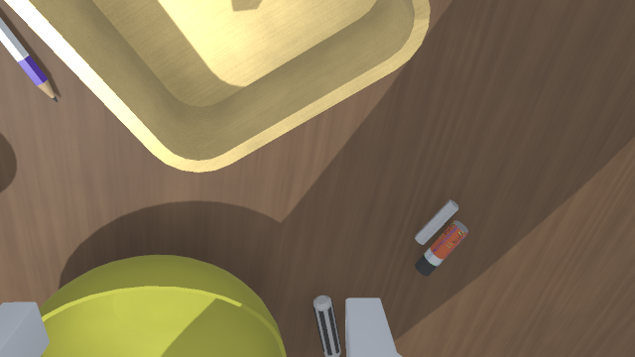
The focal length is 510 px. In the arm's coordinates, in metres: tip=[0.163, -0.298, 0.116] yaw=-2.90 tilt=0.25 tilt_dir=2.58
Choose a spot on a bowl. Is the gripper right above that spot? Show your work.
Bowl: at (159, 312)
Where the gripper would land: (200, 72)
Error right in the image ≈ -0.062 m
Error up in the image ≈ -0.193 m
Image right, in the arm's axes = (cos(yaw), sin(yaw)) = (cos(-2.90), sin(-2.90)) = (-0.971, -0.239)
Image up, in the arm's axes = (-sin(yaw), cos(yaw)) = (0.239, -0.971)
Move = error right * image right + error up * image up = -0.062 * (-0.971, -0.239) + (-0.193) * (0.239, -0.971) = (0.014, 0.202) m
New position = tip + move = (0.163, -0.298) + (0.014, 0.202) = (0.177, -0.096) m
Length of the move = sqrt(0.014^2 + 0.202^2) = 0.202 m
Lined up (within 0.02 m)? 0.202 >= 0.02, so no
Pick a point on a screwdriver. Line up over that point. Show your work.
Screwdriver: at (326, 325)
Where the gripper would land: (200, 72)
Error right in the image ≈ 0.067 m
Error up in the image ≈ -0.226 m
Image right, in the arm's axes = (cos(yaw), sin(yaw)) = (cos(-2.90), sin(-2.90)) = (-0.971, -0.239)
Image up, in the arm's axes = (-sin(yaw), cos(yaw)) = (0.239, -0.971)
Move = error right * image right + error up * image up = 0.067 * (-0.971, -0.239) + (-0.226) * (0.239, -0.971) = (-0.119, 0.203) m
New position = tip + move = (0.163, -0.298) + (-0.119, 0.203) = (0.044, -0.095) m
Length of the move = sqrt((-0.119)^2 + 0.203^2) = 0.235 m
Lined up to begin with (within 0.02 m)? 0.235 >= 0.02, so no
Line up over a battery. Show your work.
Battery: at (442, 248)
Where the gripper would land: (200, 72)
Error right in the image ≈ 0.158 m
Error up in the image ≈ -0.157 m
Image right, in the arm's axes = (cos(yaw), sin(yaw)) = (cos(-2.90), sin(-2.90)) = (-0.971, -0.239)
Image up, in the arm's axes = (-sin(yaw), cos(yaw)) = (0.239, -0.971)
Move = error right * image right + error up * image up = 0.158 * (-0.971, -0.239) + (-0.157) * (0.239, -0.971) = (-0.191, 0.115) m
New position = tip + move = (0.163, -0.298) + (-0.191, 0.115) = (-0.028, -0.183) m
Length of the move = sqrt((-0.191)^2 + 0.115^2) = 0.223 m
Lined up to begin with (within 0.02 m)? 0.223 >= 0.02, so no
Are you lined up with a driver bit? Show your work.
Driver bit: at (437, 222)
Where the gripper would land: (200, 72)
Error right in the image ≈ 0.153 m
Error up in the image ≈ -0.135 m
Image right, in the arm's axes = (cos(yaw), sin(yaw)) = (cos(-2.90), sin(-2.90)) = (-0.971, -0.239)
Image up, in the arm's axes = (-sin(yaw), cos(yaw)) = (0.239, -0.971)
Move = error right * image right + error up * image up = 0.153 * (-0.971, -0.239) + (-0.135) * (0.239, -0.971) = (-0.181, 0.095) m
New position = tip + move = (0.163, -0.298) + (-0.181, 0.095) = (-0.018, -0.203) m
Length of the move = sqrt((-0.181)^2 + 0.095^2) = 0.204 m
Lined up (within 0.02 m)? 0.204 >= 0.02, so no
